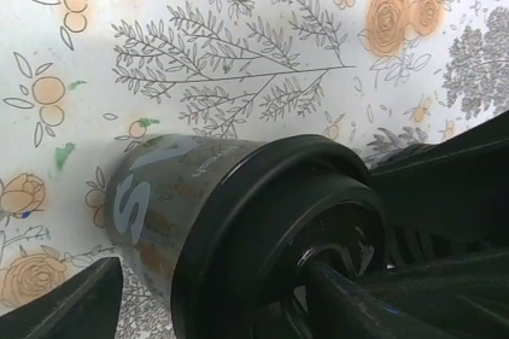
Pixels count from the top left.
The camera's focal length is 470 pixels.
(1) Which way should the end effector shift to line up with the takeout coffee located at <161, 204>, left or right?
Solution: Left
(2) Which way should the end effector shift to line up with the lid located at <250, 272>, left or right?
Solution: Right
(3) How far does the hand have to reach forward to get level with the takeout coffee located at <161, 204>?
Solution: 2.4 centimeters
